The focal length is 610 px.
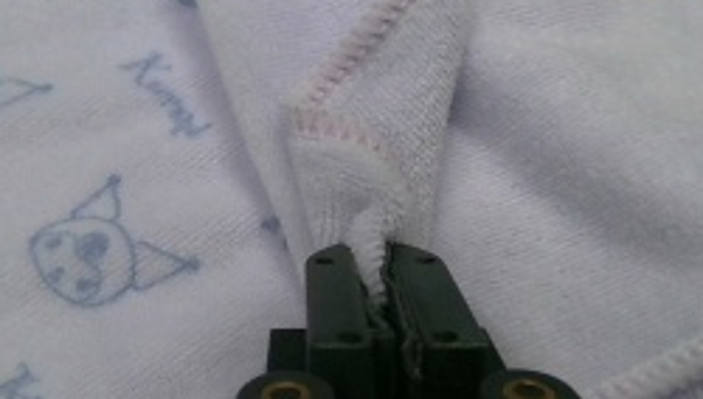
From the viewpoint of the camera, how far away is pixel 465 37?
15.2cm

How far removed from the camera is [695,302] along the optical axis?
0.392ft

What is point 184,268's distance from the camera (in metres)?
0.126

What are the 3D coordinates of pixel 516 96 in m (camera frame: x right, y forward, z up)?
(0.037, 0.145, 0.023)

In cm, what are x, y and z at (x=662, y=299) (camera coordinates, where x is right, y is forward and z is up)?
(6.1, 12.1, -2.0)

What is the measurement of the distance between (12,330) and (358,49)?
9.2 centimetres

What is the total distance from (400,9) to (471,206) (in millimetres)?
48

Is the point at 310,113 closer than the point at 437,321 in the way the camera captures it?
No

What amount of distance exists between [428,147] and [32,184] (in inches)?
3.47

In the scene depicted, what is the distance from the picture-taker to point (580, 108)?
0.138 m

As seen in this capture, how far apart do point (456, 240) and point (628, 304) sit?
3.5cm

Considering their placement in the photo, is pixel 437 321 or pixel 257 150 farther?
pixel 257 150

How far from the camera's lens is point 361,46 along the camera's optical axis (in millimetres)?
138

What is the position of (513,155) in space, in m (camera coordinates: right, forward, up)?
(0.037, 0.144, 0.010)

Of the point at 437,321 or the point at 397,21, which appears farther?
the point at 397,21

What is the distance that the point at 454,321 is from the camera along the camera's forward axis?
0.261ft

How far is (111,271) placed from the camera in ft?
0.403

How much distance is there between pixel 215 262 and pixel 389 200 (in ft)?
0.136

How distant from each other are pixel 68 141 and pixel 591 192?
4.68 inches

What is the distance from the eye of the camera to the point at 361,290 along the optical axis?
91 millimetres

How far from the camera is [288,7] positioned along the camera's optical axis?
155 mm
